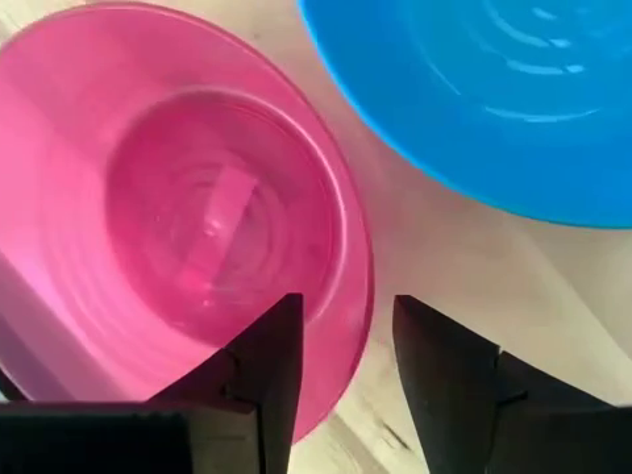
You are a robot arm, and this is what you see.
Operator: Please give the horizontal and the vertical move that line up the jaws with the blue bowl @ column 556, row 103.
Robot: 5.2 cm right and 5.1 cm up.
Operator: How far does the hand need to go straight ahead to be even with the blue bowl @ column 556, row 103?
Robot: 2.2 cm along the approach axis.
